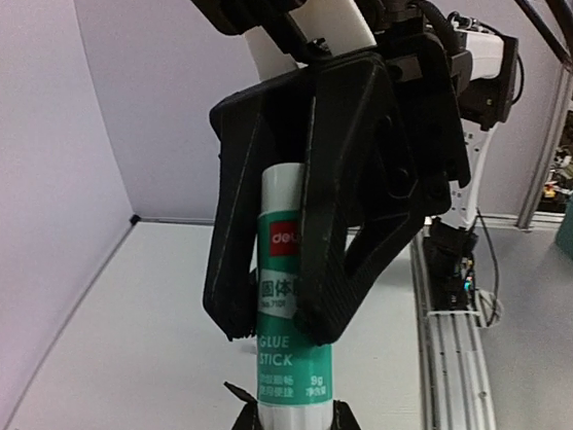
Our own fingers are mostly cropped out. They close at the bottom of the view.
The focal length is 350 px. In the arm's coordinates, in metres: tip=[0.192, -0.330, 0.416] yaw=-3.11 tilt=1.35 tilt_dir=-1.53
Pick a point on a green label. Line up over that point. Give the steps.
Green label: at (294, 367)
Spot straight below the gripper: (297, 418)
Gap right in the image ≈ 0.001 m
Gap up in the image ≈ 0.001 m
Image right, in the arm's axes = (cos(yaw), sin(yaw)) = (cos(-3.11), sin(-3.11)) = (-1.000, -0.032)
Image up, in the arm's axes = (-sin(yaw), cos(yaw)) = (0.032, -1.000)
Move = gap right × image right + gap up × image up = 0.001 × (-1.000, -0.032) + 0.001 × (0.032, -1.000) = (-0.001, -0.001) m
Goal = tip + move = (0.192, -0.330) + (-0.001, -0.001) = (0.191, -0.331) m
Length of the move = √((-0.001)² + (-0.001)²) = 0.001 m
Lined up before the move (within 0.02 m)? 0.001 < 0.02, so yes
